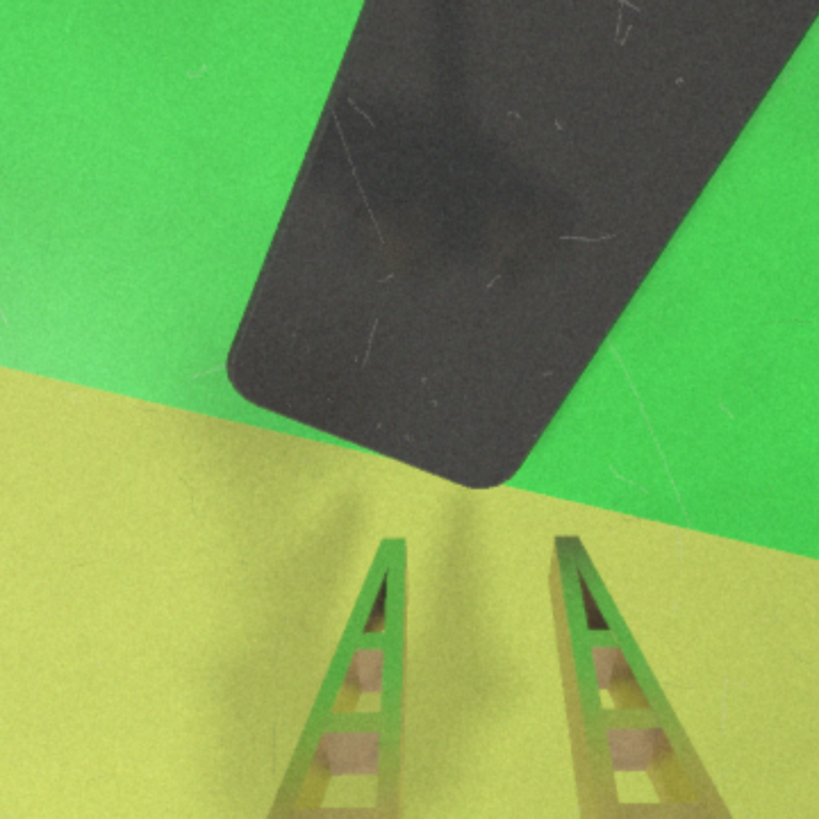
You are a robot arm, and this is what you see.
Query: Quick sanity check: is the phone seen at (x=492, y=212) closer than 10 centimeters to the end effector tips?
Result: Yes.
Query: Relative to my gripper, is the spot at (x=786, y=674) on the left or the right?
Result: Right.
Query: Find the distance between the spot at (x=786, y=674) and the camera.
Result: Approximately 25.6 centimeters.
